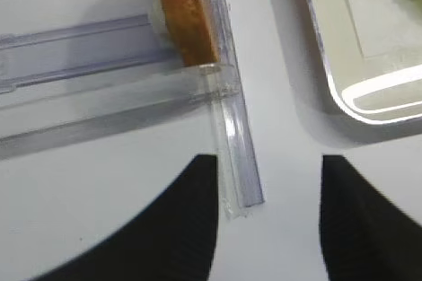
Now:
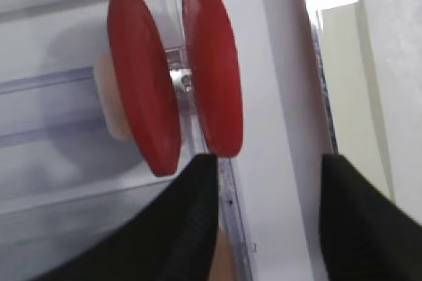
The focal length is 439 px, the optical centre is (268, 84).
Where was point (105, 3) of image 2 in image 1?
out of view
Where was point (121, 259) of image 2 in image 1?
on the gripper
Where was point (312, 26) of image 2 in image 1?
out of view
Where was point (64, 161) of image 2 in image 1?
out of view
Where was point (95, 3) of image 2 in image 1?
out of view
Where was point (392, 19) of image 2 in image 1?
out of view
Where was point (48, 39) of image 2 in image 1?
out of view
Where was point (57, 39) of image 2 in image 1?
out of view
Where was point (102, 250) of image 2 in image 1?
on the gripper
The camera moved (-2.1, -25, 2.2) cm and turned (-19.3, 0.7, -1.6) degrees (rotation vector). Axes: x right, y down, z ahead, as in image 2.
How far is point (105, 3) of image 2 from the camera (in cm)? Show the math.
Match in image 1: out of view, so can't triangulate
Depth by eye ≈ 24.4 cm
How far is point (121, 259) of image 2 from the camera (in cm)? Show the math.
Match in image 1: it moves with the camera, so can't triangulate
Depth by eye ≈ 6.8 cm
